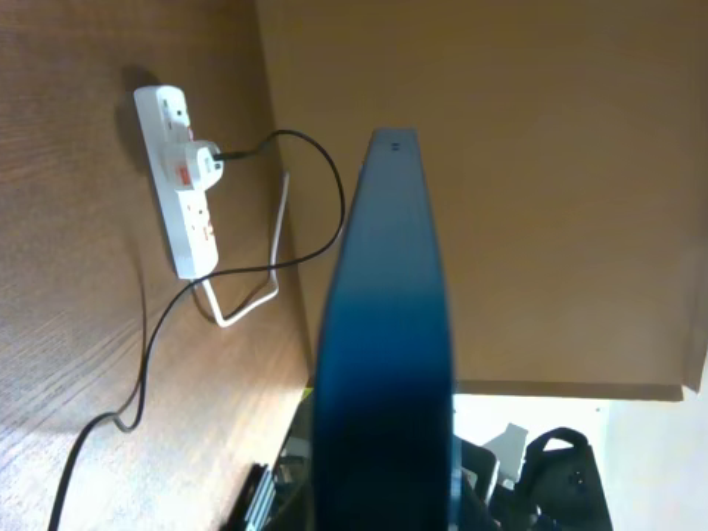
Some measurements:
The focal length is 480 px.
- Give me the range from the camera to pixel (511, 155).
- I'd say 804 millimeters.
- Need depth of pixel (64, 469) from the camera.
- It's about 391 millimeters away.
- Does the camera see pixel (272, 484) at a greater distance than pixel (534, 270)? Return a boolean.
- False
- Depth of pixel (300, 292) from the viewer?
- Maybe 998 millimeters.
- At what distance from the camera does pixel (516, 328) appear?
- That's 915 millimeters.
